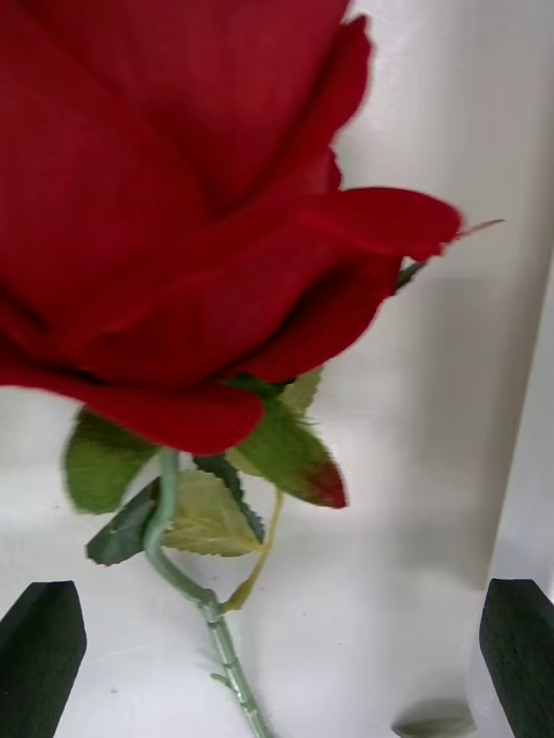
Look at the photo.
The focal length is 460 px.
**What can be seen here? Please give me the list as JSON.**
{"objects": ["red rose", "green leaves", "green stem", "white surface", "dark gripper fingers"]}

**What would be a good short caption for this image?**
A close-up from above a gripper

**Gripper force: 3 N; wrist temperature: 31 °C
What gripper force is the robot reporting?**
3 N

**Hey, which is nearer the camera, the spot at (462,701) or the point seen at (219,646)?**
The point seen at (219,646) is nearer the lens.

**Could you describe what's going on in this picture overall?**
A red artificial-looking rose with green leaves and a thin, bent green stem fills much of the view, set against a pale, whitish surface. Two dark gripper fingers poke in at the lower left and lower right corners. Part of the bloom is cut off by the top and left edges.

